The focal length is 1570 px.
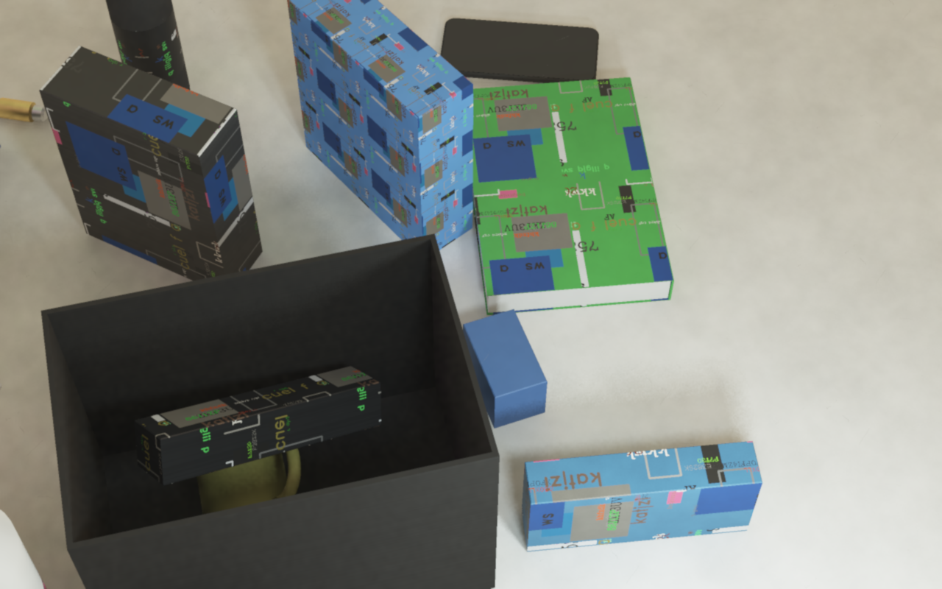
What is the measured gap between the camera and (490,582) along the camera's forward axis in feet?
4.150

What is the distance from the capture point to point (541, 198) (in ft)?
4.806

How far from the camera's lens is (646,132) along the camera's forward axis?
5.093ft

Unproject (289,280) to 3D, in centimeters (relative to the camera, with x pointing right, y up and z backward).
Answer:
(-13.9, 1.0, -120.2)

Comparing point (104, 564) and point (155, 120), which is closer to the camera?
point (104, 564)

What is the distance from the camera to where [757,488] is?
124.2 cm

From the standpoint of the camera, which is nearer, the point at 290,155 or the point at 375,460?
the point at 375,460

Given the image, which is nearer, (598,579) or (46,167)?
(598,579)

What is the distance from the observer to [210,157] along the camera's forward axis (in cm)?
129.4

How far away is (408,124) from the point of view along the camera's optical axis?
131.8 centimetres

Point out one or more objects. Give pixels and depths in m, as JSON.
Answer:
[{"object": "book", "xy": [565, 198], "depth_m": 1.465}]

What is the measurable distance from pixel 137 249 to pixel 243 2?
34.1cm

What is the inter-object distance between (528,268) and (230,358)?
0.981 feet

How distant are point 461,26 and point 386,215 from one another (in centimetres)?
26.4

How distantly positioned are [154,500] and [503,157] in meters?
0.459

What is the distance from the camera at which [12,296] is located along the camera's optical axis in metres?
1.439

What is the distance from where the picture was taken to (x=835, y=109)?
1.571 m

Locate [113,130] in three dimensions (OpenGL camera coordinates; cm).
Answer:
(-29.8, 13.6, -130.7)
